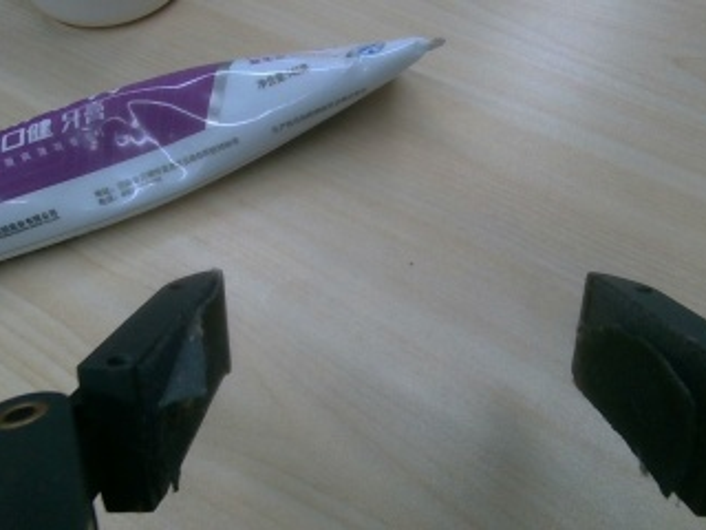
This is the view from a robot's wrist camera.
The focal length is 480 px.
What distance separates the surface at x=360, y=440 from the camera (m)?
0.123m

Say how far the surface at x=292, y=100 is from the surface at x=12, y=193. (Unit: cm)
8.4cm

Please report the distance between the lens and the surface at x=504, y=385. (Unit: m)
0.127m

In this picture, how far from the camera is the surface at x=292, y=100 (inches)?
5.7in

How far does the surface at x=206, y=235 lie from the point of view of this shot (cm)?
15.4cm

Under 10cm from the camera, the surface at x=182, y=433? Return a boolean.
true

